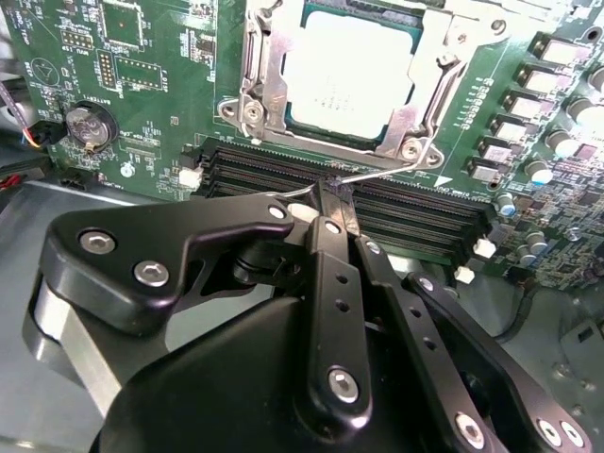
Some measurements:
From pixel <41, 128> to the coin battery at <83, 125> it is 2.1cm.
Relative to the camera, the coin battery at <83, 125> sits at a depth of 17.6cm.
The camera sees the cpu cover at <267, 70> at a depth of 14.5cm.
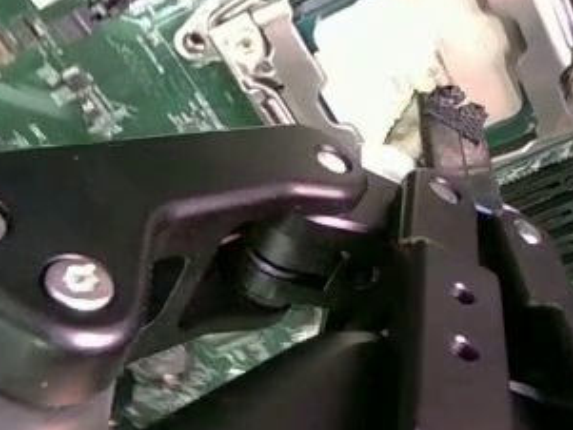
From pixel <514, 175> to pixel <343, 37> it is 6.3cm.
Relative to the camera, pixel <294, 240> sits at a depth of 10.9cm.
The camera sees pixel <216, 383> at a depth of 25.3cm.
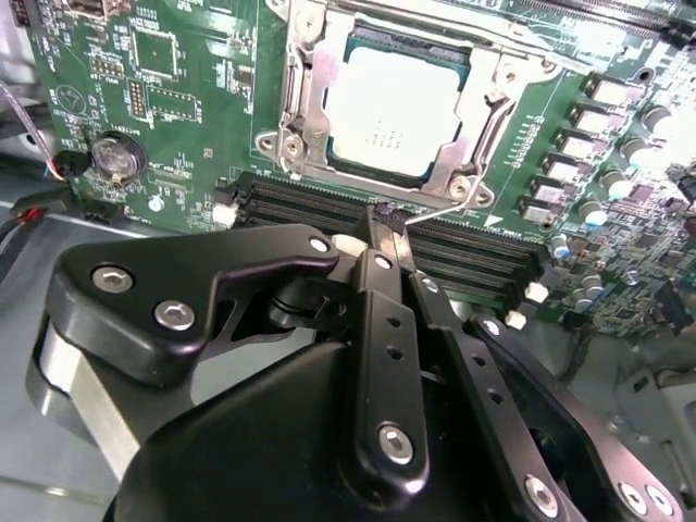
From the green motherboard at <186, 65> to the cpu cover at <484, 97> it is 11.2cm.
Relative to the camera, pixel <381, 159> sits at a depth of 16.9cm.
The camera sees the cpu cover at <484, 97> at a depth of 15.0cm.
